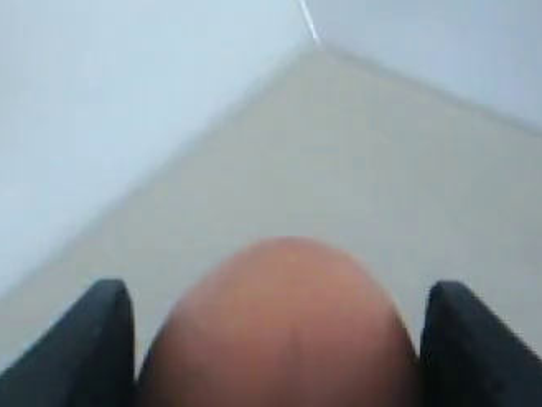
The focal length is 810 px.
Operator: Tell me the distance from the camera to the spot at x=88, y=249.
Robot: 66.6 cm
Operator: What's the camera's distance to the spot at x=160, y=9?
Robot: 63.6 cm
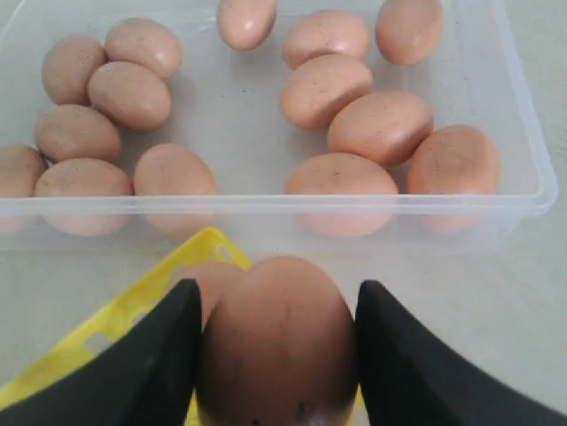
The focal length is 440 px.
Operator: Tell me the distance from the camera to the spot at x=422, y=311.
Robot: 21.7 cm
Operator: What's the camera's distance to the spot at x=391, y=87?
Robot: 30.1 cm
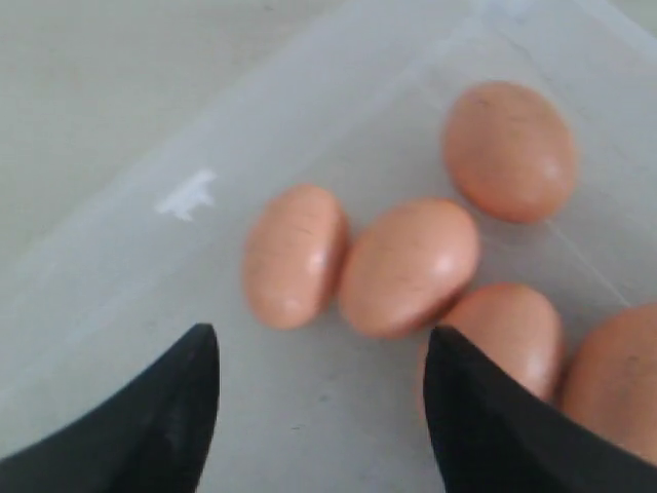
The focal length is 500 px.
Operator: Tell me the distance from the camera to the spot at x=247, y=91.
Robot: 27.1 cm
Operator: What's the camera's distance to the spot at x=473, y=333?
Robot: 15.5 cm
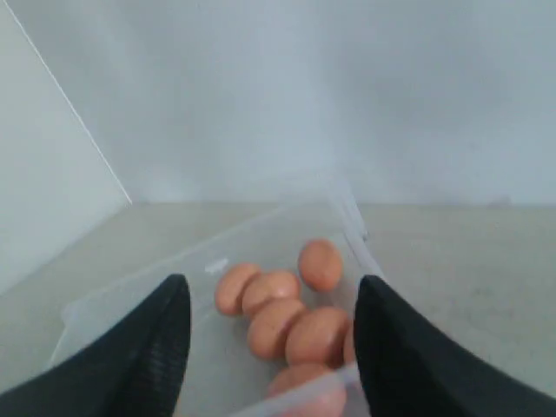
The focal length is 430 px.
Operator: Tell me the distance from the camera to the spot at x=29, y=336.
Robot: 63.3 cm
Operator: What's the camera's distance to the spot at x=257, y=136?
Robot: 59.7 cm
